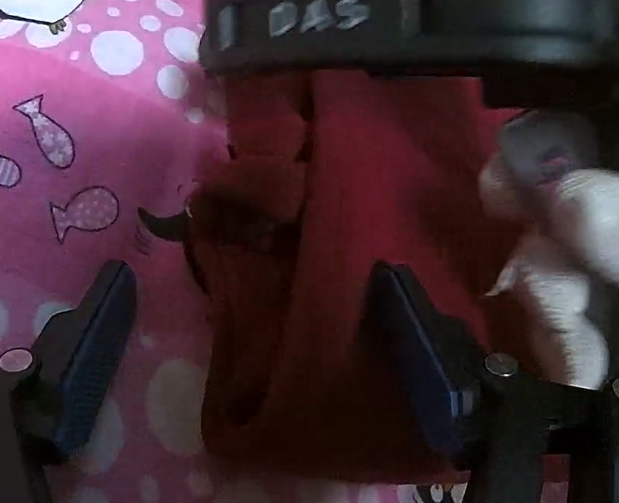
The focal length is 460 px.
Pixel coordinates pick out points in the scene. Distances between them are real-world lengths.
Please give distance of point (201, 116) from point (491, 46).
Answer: 0.11 meters
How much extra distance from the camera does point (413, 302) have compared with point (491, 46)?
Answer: 0.03 meters
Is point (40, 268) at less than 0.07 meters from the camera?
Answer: no
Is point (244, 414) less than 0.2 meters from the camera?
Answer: yes
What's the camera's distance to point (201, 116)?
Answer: 0.15 meters
